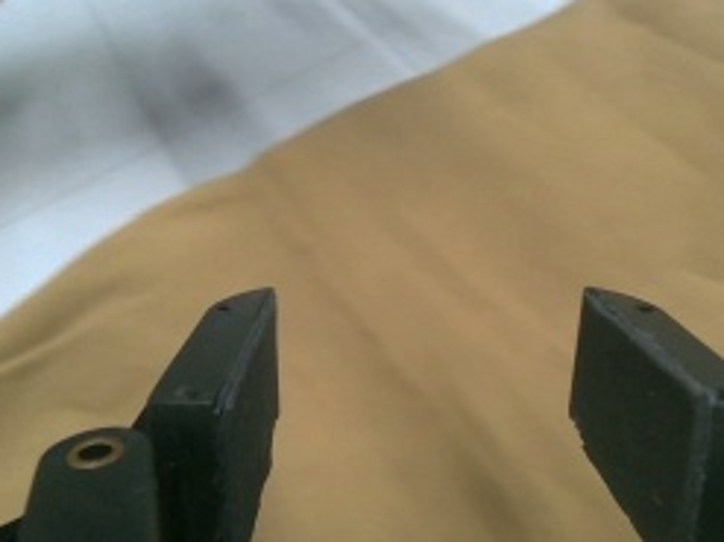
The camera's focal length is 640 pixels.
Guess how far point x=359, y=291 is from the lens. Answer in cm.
The camera is 18.4cm from point x=359, y=291.
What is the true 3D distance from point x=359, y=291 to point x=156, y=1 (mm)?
197mm or so.
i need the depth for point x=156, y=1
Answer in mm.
Close to 299mm.
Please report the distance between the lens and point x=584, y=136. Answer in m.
Roughly 0.205m.
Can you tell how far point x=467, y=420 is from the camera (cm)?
Somewhere near 15.4cm.
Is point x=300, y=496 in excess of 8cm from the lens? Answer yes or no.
Yes
